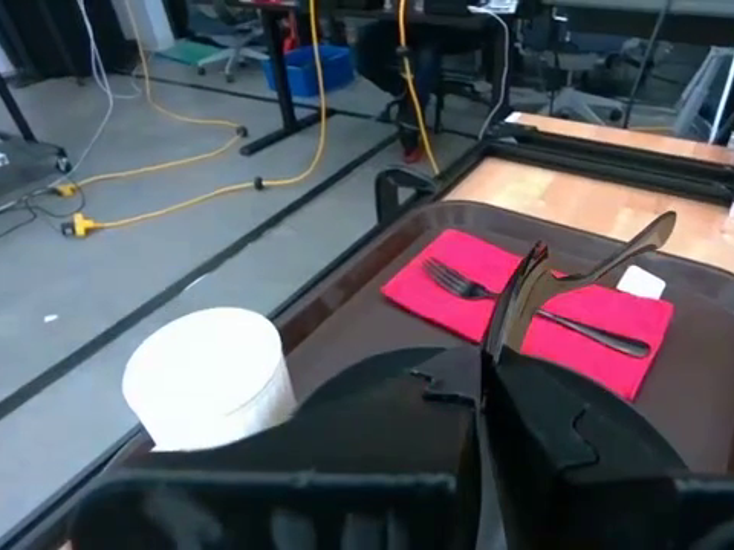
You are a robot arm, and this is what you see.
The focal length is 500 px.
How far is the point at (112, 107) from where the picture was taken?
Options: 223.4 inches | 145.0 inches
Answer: 145.0 inches
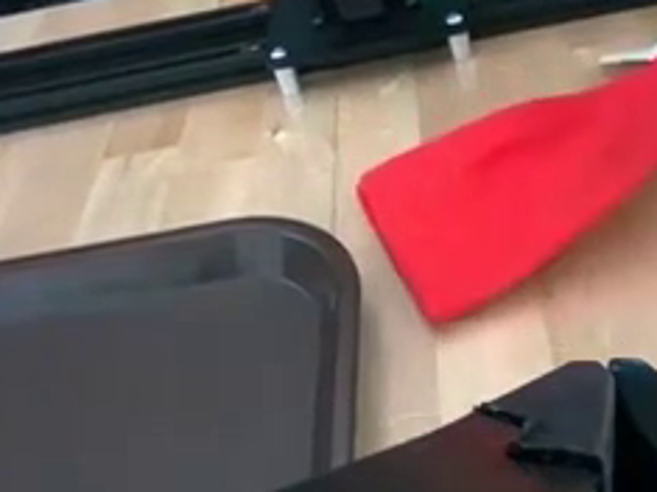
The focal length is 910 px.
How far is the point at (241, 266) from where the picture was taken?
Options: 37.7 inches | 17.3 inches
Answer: 17.3 inches
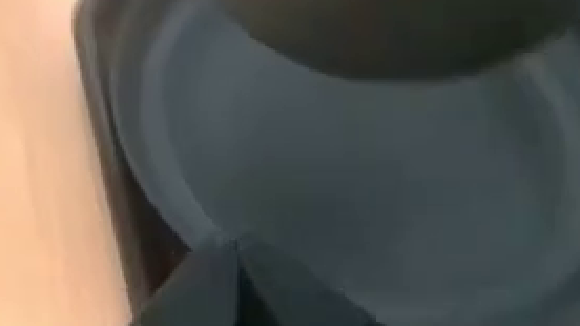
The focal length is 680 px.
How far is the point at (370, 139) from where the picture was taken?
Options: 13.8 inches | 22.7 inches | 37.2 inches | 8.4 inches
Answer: 13.8 inches
